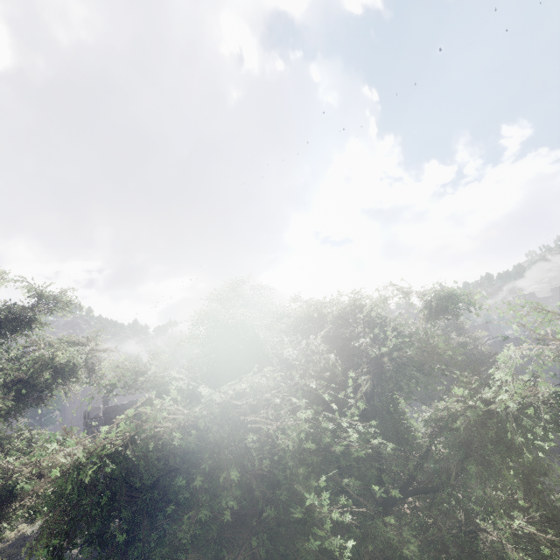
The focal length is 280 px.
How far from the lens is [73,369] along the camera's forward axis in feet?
24.9

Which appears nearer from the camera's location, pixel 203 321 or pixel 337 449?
pixel 337 449

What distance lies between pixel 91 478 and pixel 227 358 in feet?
7.84

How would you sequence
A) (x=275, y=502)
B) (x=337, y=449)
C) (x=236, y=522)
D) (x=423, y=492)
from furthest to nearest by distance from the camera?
(x=423, y=492), (x=337, y=449), (x=236, y=522), (x=275, y=502)

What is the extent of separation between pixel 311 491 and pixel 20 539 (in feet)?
53.7

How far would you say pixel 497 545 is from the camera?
3.55m

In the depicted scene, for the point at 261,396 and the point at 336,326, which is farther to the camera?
the point at 336,326

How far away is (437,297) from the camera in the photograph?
12.9 ft

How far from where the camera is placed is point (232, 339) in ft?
14.9

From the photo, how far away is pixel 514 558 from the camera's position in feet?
11.1

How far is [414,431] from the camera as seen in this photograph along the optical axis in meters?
4.25

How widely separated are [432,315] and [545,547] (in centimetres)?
300

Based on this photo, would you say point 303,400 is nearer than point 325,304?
Yes

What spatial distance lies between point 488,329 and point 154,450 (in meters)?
75.2

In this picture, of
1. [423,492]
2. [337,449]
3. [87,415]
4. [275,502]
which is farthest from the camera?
[87,415]

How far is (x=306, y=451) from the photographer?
2.97m

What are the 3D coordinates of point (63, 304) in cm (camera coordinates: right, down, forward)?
(-602, 67, 779)

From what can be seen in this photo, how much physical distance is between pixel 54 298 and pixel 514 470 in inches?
386

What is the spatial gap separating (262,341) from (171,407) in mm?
2602

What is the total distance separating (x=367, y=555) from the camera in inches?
86.0

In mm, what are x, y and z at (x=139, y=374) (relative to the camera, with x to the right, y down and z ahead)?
(-2324, 1571, 4633)

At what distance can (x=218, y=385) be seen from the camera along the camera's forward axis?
4.14 meters

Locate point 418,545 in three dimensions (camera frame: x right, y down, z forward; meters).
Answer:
(1.06, 2.03, 2.14)
